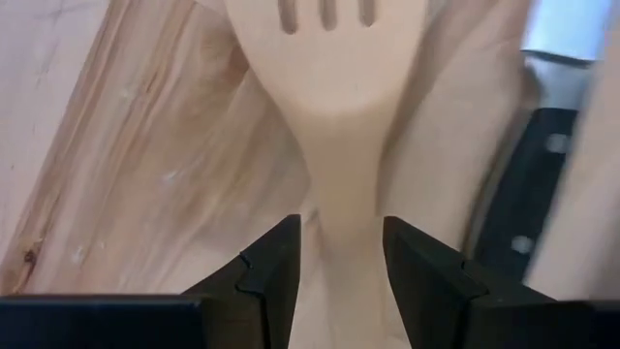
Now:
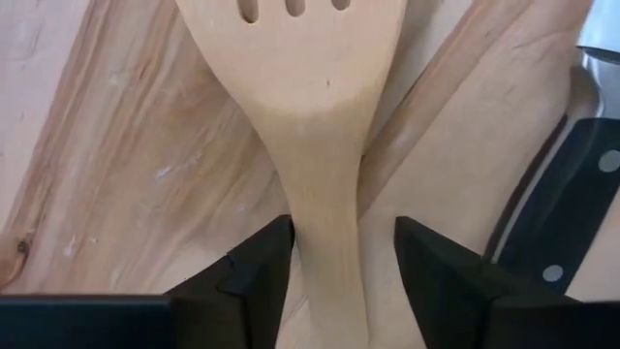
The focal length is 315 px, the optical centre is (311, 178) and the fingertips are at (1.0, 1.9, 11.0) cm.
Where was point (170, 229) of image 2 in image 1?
[177, 230]
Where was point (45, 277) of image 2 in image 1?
[51, 285]
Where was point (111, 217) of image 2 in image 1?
[120, 221]
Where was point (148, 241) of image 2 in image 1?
[154, 244]
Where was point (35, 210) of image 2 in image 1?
[43, 220]
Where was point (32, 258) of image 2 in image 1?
[39, 267]
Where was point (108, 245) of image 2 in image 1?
[116, 249]
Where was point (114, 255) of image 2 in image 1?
[119, 257]
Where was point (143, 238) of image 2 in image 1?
[150, 241]
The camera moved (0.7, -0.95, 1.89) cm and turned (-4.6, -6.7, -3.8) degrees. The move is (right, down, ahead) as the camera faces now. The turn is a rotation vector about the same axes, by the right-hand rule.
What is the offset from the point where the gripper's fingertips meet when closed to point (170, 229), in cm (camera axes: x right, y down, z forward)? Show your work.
In image 1: (177, 230)
Lens distortion: small
Without the rotation = (177, 230) rotated by (4.6, 6.7, 3.8) degrees = (217, 195)
Parallax in x = 217 − 170 = 47 px
Pixels from centre = 217 − 311 = -94 px
Depth = (focal length × move right − pixels from centre × move ahead) ÷ parallax = (315 × 0.7 − (-94) × 1.89) ÷ 47 = (220.5 − (-177.66)) ÷ 47 = 398.16 ÷ 47 = 8.5 cm
Right of the camera = (x − centre x) × depth ÷ focal length = (170 − 311) × 8.5 ÷ 315 = -3.8 cm
Down from the camera = (y − centre y) × depth ÷ focal length = (229 − 178) × 8.5 ÷ 315 = 1.4 cm
Offset = (right, down, depth) − fingertips = (-3.8, 1.4, 8.5) − (1.0, 1.9, 11.0) = (-4.8, -0.5, -2.5) cm
Would the fingertips close on that exact spot? maybe
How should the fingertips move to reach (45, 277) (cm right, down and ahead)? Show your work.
In image 1: (51, 285)
Lens distortion: small
Without the rotation = (51, 285) rotated by (4.6, 6.7, 3.8) degrees = (107, 236)
Parallax in x = 107 − 45 = 62 px
Pixels from centre = 107 − 311 = -204 px
Depth = (focal length × move right − pixels from centre × move ahead) ÷ parallax = (315 × 0.7 − (-204) × 1.89) ÷ 62 = (220.5 − (-385.56)) ÷ 62 = 606.06 ÷ 62 = 9.8 cm
Right of the camera ≈ -8.4 cm
Down from the camera ≈ 3.1 cm
Offset = (right, down, depth) − fingertips = (-8.4, 3.1, 9.8) − (1.0, 1.9, 11.0) = (-9.4, 1.2, -1.2) cm
Would the fingertips close on that exact spot? no
